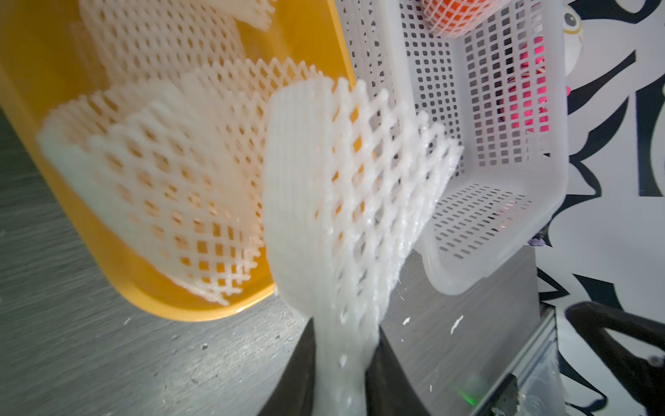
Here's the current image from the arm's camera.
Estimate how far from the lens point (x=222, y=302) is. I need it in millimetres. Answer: In camera coordinates, point (x=222, y=302) has a depth of 125 mm.
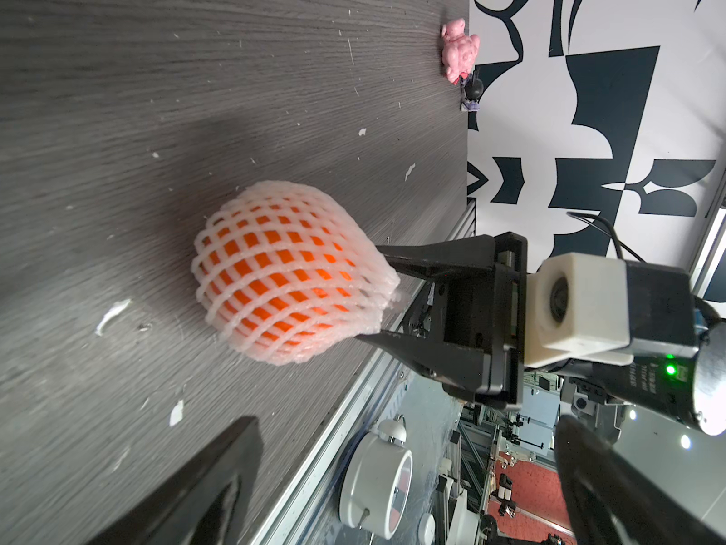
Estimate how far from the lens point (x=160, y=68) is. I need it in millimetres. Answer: In camera coordinates, point (x=160, y=68) has a depth of 138 mm.
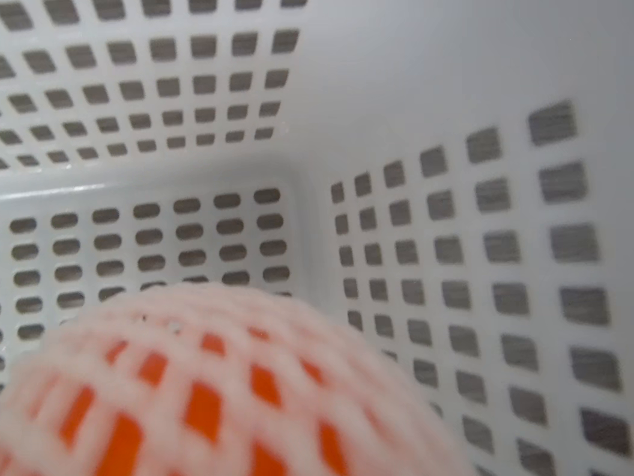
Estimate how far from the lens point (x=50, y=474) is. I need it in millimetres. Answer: In camera coordinates, point (x=50, y=474) has a depth of 58 mm.
